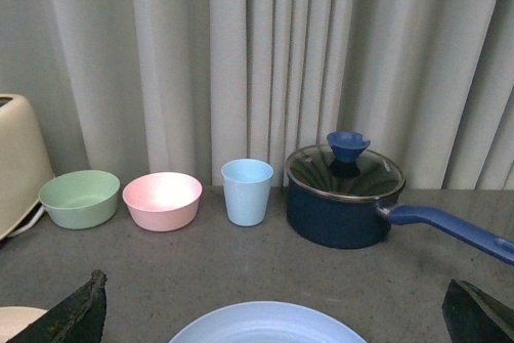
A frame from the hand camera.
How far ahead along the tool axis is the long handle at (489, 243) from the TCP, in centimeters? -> 27.1 cm ahead.
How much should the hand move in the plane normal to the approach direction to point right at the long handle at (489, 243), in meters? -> To center the long handle at (489, 243) on the tool axis, the gripper moves 0.255 m right and 0.183 m down.
